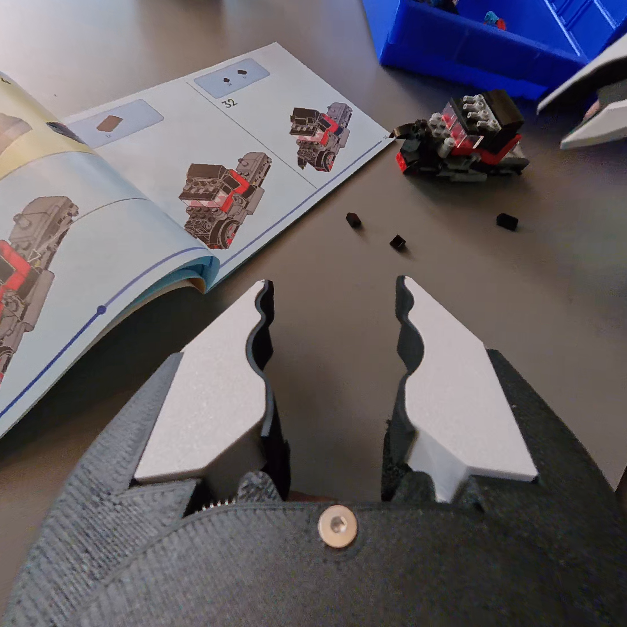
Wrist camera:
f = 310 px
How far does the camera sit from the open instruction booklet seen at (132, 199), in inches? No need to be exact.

5 inches.

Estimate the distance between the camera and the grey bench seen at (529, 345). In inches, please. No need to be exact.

8 inches.

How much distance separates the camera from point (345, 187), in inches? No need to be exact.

8 inches.

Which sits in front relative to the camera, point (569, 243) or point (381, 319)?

Point (381, 319).

